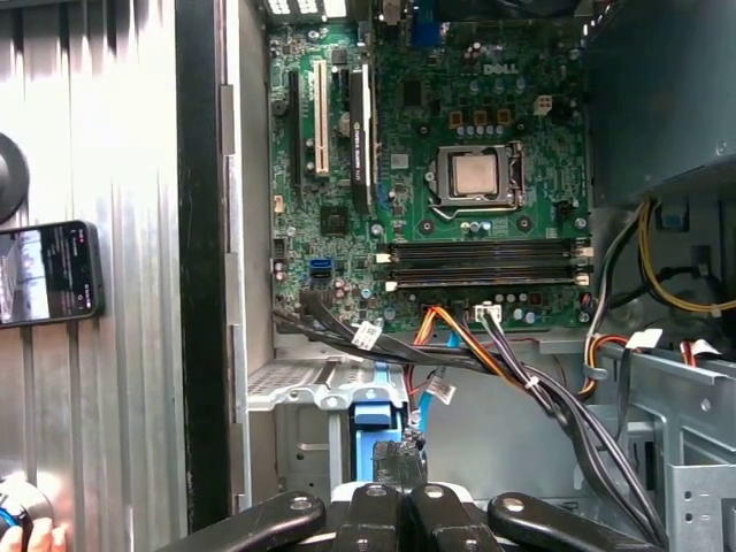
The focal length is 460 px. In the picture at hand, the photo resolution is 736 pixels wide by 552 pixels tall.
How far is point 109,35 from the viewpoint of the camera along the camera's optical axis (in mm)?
378

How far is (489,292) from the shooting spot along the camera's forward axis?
34.5 cm

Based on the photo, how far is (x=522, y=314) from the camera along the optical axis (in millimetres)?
347

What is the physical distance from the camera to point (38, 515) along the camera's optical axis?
370mm

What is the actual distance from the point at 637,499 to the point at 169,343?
34.3 centimetres

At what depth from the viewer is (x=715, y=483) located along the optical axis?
203mm

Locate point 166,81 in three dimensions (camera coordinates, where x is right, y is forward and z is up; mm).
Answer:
(-168, 374, 166)

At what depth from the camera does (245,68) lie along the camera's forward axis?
0.993 ft

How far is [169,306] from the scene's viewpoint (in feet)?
1.22

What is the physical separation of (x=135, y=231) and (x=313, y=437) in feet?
0.73

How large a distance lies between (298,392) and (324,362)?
0.12 meters

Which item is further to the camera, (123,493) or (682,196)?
(123,493)

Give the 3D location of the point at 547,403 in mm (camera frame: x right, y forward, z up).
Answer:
(116, 291, -78)

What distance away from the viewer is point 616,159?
0.32 m

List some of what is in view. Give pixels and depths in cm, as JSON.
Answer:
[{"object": "phone", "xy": [46, 275], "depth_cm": 36.4}, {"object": "motherboard", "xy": [460, 173], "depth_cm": 34.8}]

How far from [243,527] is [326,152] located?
28.8 centimetres

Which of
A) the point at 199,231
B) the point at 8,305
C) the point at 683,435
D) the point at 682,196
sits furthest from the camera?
the point at 8,305

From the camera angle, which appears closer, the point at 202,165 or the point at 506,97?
the point at 202,165
